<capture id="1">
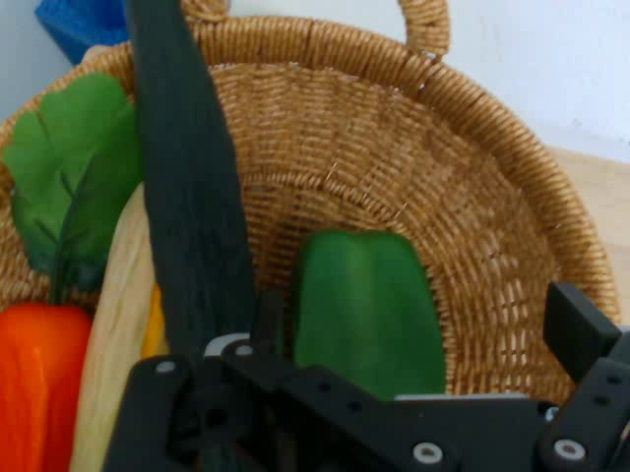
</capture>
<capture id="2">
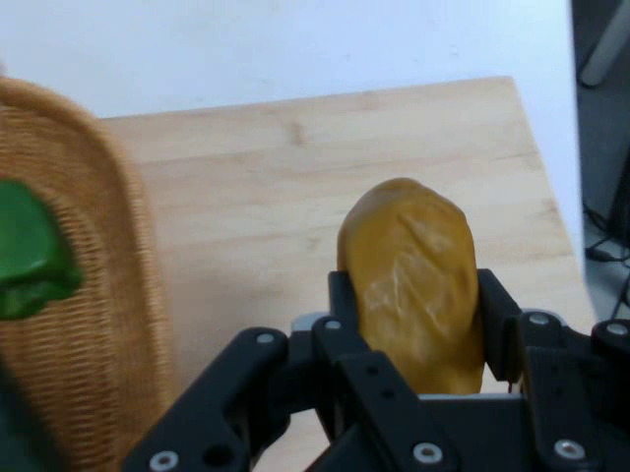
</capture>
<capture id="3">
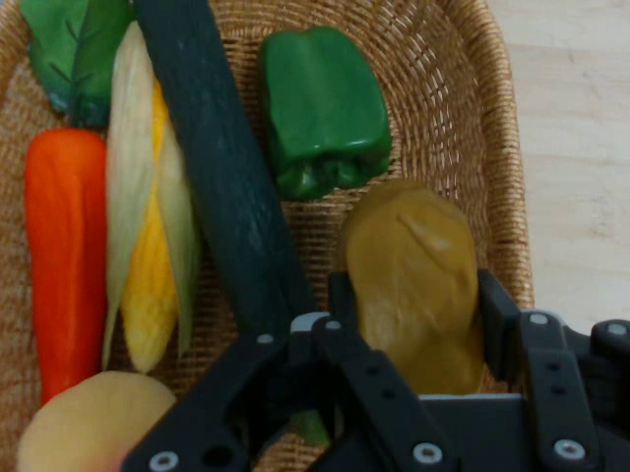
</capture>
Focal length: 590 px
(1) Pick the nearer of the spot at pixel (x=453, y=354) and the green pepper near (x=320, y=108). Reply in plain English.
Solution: Looks like the spot at pixel (x=453, y=354).
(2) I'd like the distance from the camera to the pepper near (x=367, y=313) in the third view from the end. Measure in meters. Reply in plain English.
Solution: Close to 0.221 m.
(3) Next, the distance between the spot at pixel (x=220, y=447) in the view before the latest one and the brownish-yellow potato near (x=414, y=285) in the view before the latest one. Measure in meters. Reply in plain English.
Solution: Around 0.090 m, point to point.
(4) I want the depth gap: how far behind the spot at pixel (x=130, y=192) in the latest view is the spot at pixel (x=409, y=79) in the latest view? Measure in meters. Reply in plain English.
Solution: by 0.057 m
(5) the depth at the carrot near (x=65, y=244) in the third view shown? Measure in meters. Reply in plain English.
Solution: Maybe 0.293 m.
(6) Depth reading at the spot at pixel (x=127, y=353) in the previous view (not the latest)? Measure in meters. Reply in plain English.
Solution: Approximately 0.398 m.
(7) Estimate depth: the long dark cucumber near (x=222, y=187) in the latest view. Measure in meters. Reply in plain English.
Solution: 0.271 m or so.
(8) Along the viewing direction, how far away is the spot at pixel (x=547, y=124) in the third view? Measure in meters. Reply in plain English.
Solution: 0.356 m, roughly.
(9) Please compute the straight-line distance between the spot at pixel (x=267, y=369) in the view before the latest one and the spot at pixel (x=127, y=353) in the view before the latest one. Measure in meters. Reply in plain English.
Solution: Roughly 0.290 m.
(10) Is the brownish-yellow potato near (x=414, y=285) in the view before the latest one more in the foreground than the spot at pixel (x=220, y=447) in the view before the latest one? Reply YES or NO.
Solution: NO
